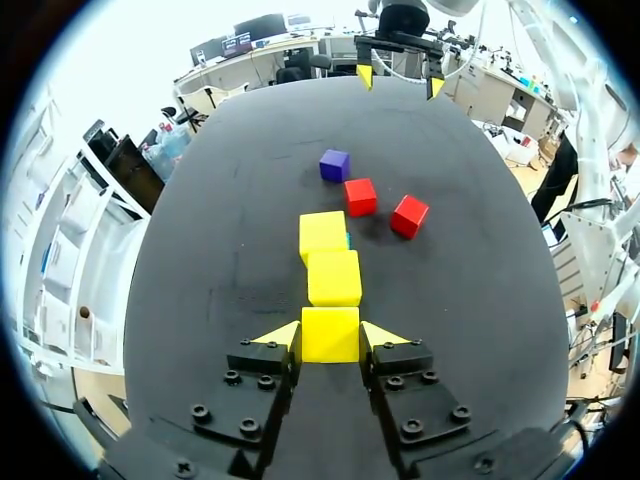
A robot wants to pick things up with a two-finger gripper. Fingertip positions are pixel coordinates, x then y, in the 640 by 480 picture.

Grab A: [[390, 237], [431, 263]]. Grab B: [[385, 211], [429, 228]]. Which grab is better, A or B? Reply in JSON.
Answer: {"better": "B", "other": "misses"}

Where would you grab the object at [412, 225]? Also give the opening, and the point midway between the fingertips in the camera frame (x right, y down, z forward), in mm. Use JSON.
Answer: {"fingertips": [[388, 209], [426, 232]], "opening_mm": 53, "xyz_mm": [90, -28, 233]}

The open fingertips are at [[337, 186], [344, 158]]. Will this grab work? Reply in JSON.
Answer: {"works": true}

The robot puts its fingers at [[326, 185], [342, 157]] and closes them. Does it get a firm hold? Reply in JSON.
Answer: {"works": true}

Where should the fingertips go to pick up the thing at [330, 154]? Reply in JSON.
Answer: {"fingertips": [[317, 166], [354, 175]]}

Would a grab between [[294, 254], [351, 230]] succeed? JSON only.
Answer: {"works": true}

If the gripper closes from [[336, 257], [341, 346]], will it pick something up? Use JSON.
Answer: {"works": false, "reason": "finger_hits_object"}

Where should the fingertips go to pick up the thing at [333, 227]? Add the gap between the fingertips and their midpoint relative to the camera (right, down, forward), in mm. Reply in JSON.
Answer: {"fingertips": [[293, 276], [368, 261]], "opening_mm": 57, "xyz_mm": [1, 18, 156]}

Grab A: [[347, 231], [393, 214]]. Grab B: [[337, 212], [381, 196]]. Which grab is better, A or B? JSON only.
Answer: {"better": "B", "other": "misses"}

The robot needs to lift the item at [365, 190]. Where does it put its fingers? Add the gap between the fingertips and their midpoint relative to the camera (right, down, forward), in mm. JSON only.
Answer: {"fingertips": [[338, 205], [380, 198]], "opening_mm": 52, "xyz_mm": [36, -51, 249]}

